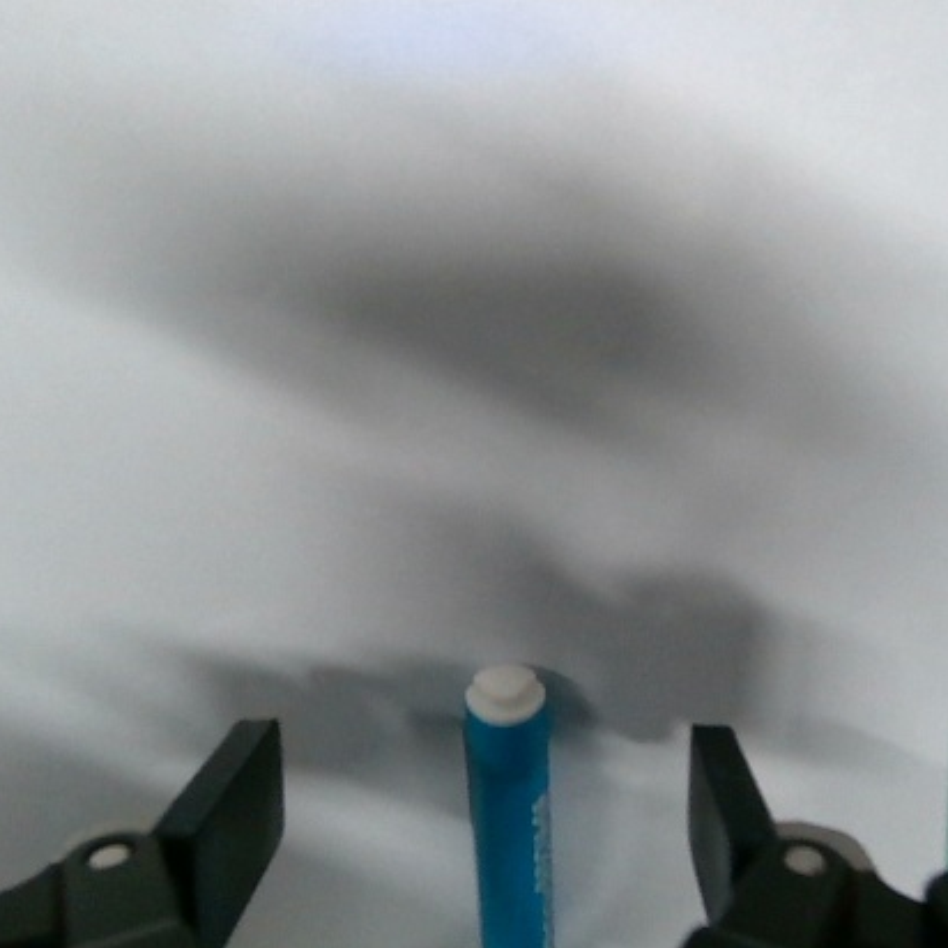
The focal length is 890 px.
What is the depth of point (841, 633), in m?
0.174
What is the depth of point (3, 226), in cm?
15.3
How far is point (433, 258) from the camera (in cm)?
15.4
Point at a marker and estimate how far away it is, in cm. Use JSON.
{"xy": [511, 841], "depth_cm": 17.3}
